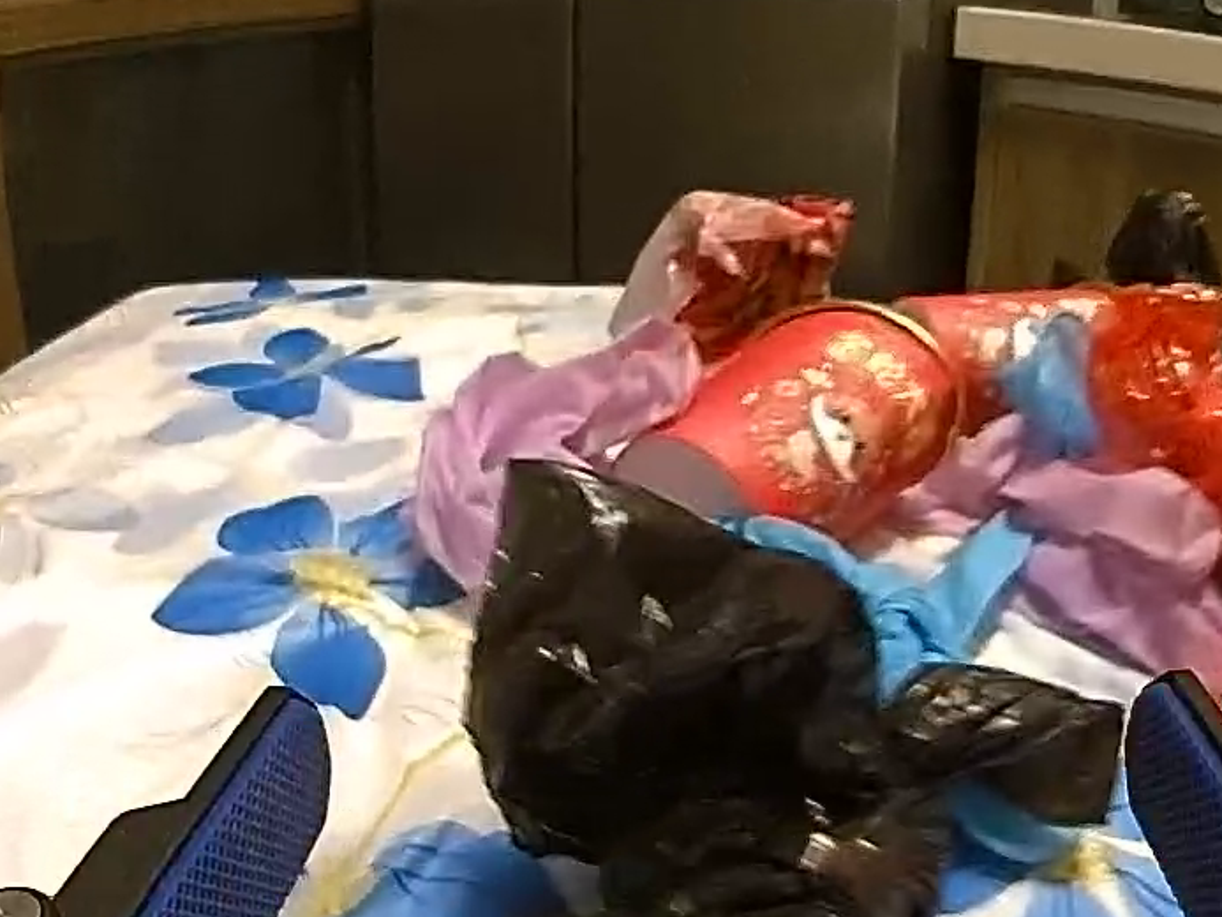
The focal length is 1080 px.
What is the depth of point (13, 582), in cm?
24.5
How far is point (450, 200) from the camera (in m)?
1.212
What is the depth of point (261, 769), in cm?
9.3
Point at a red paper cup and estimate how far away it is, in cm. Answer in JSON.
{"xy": [833, 411], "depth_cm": 27.1}
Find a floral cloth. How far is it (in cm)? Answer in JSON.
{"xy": [11, 635], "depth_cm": 22.3}
